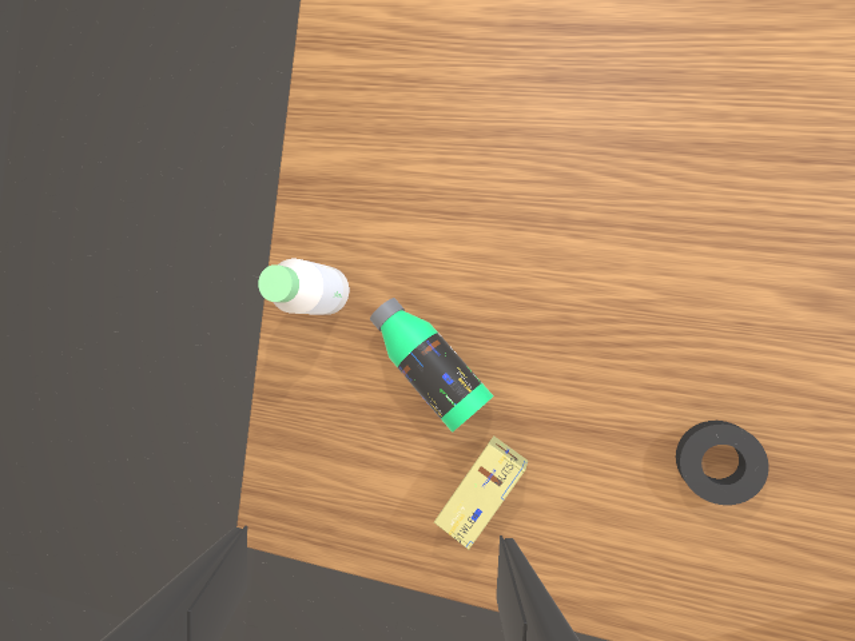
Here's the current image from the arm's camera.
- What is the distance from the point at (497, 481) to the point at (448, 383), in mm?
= 92
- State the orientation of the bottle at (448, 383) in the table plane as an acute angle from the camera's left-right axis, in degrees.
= 48
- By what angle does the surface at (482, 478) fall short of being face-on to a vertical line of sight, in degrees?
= 0
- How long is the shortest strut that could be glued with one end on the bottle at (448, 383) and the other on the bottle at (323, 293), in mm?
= 38
